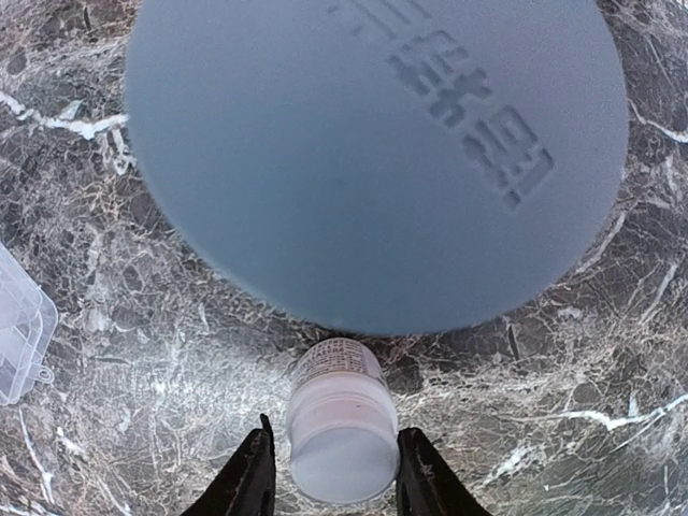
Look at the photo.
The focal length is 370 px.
- Range to the spot at pixel (512, 418), in inches? Number only.
= 5.7
- Give me the direct distance from the spot at pixel (119, 383) to the spot at pixel (105, 355). Report lengths in inches. Number only.
= 0.6
- distance the spot at pixel (512, 418) and the spot at pixel (434, 438)
Report lengths in inches. Number only.
= 1.5
- Depth to the spot at pixel (105, 355), please. Report lengths in inches. Number only.
= 5.5
- How far from the spot at pixel (163, 306) is the spot at pixel (195, 333), in inches? Number only.
= 0.7
- please estimate depth for the spot at pixel (163, 306)
Report lengths in inches. Number only.
= 5.4
- The spot at pixel (195, 333) — depth, in inches? Number only.
= 5.5
